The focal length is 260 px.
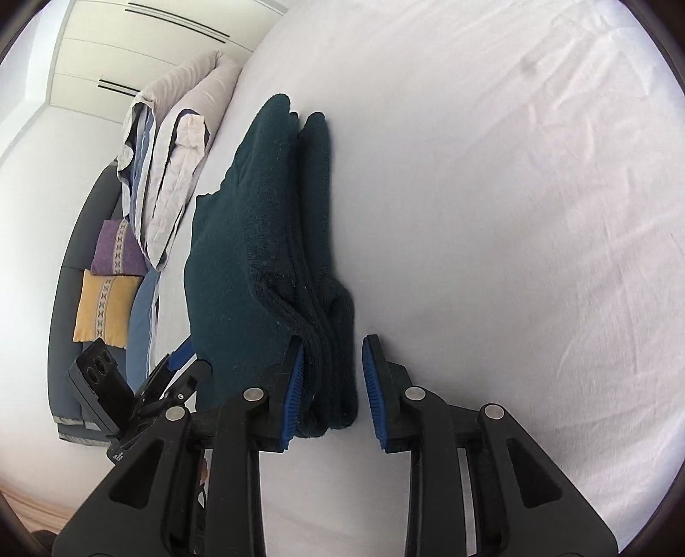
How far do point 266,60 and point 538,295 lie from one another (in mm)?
785

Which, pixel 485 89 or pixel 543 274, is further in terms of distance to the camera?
pixel 485 89

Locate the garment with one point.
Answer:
[256, 239]

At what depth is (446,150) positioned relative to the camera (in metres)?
0.124

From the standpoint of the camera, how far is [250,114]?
1.426 ft

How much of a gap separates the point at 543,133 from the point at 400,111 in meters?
0.100

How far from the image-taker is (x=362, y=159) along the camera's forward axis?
0.173 m

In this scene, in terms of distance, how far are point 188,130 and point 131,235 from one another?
1.039 m

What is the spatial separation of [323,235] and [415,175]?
7.0 centimetres

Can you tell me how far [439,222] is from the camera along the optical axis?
0.124 meters

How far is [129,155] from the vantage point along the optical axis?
0.695 meters

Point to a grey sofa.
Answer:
(64, 300)

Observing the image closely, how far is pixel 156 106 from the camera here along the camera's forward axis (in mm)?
547

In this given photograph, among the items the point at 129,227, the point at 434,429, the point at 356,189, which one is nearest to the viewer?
the point at 434,429

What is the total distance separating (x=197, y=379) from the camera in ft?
0.695

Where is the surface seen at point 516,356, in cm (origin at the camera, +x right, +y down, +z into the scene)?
(7.2, 3.1, 8.6)

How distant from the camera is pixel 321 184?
0.606 feet

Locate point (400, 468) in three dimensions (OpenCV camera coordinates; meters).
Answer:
(0.033, 0.098, 0.109)

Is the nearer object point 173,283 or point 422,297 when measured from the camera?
point 422,297
